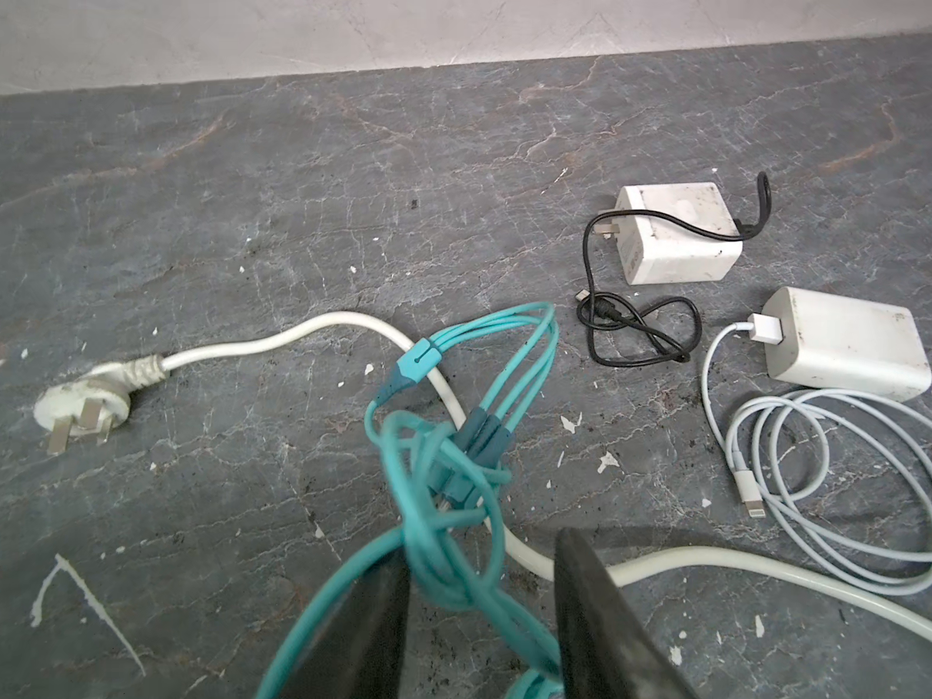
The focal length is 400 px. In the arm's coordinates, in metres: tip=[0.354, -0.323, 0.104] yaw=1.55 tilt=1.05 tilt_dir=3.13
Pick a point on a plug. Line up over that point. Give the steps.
Plug: pixel (80, 408)
Spot straight below the gripper: (479, 586)
Offset right in the picture ≈ -0.192 m
Offset up in the picture ≈ 0.068 m
Picture right, in the arm's axes = (cos(yaw), sin(yaw)) = (cos(1.55), sin(1.55)) = (0.021, 1.000)
Picture up, in the arm's axes = (-sin(yaw), cos(yaw)) = (-1.000, 0.021)
Move = offset right × picture right + offset up × picture up = -0.192 × (0.021, 1.000) + 0.068 × (-1.000, 0.021) = (-0.072, -0.191) m
Target = tip + move = (0.354, -0.323) + (-0.072, -0.191) = (0.282, -0.514) m
Length of the move = √((-0.072)² + (-0.191)²) = 0.204 m
Lined up before the move (within 0.02 m)? 0.204 ≥ 0.02, so no
